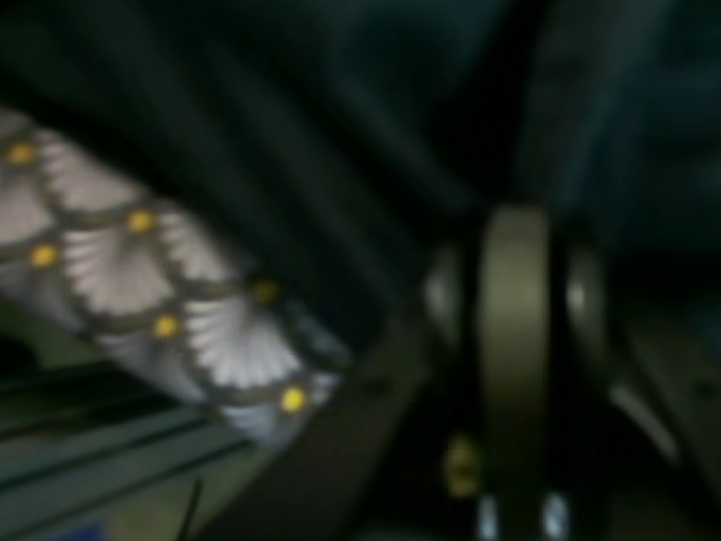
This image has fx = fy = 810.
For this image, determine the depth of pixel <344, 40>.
around 161 mm

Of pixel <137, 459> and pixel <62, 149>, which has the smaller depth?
pixel <62, 149>

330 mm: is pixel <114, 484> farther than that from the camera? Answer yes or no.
yes

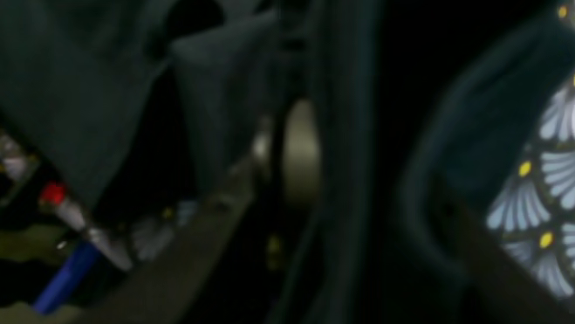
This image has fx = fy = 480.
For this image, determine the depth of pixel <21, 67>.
around 252 mm

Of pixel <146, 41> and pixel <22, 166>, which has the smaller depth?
pixel <146, 41>

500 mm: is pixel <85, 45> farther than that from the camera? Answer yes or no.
no

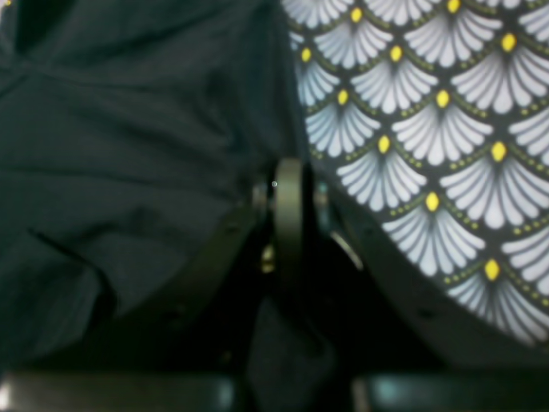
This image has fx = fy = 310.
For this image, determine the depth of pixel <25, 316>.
around 153 mm

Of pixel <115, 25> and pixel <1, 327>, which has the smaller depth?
pixel <1, 327>

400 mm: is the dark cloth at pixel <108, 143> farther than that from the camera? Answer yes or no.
no

